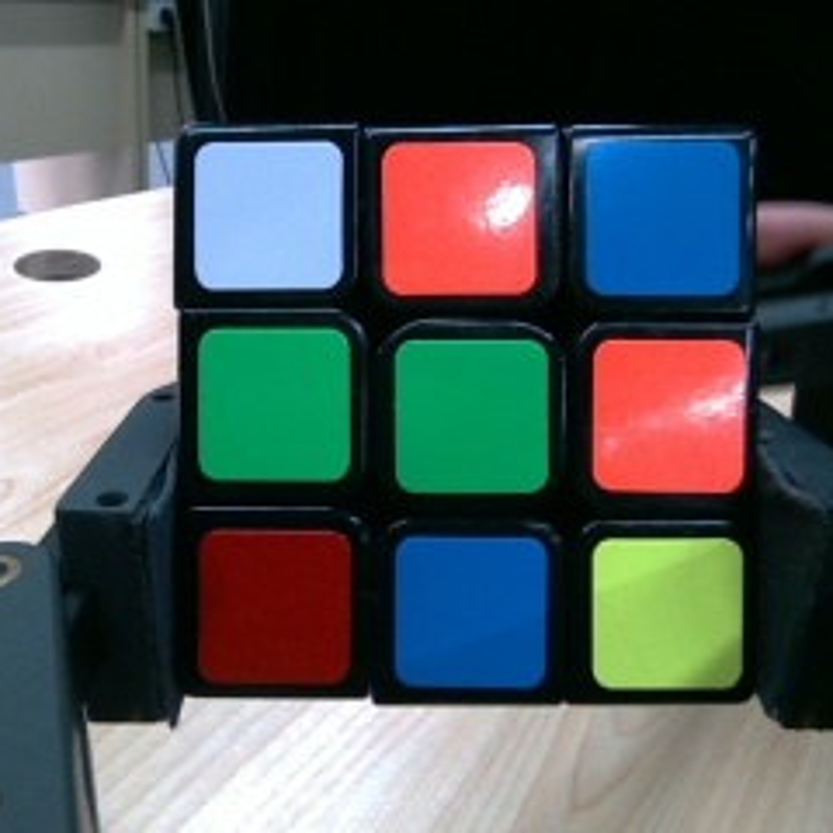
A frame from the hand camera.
If you trim the photo inward from its left edge, which gets cut off first, the clamped puzzle cube seen at column 463, row 289 or the dark round grommet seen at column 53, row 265?
1. the dark round grommet
2. the clamped puzzle cube
-> 1.
Tracing a straight line with your finger from the clamped puzzle cube seen at column 463, row 289 toward the dark round grommet, do you move left or right?
1. right
2. left
-> 2.
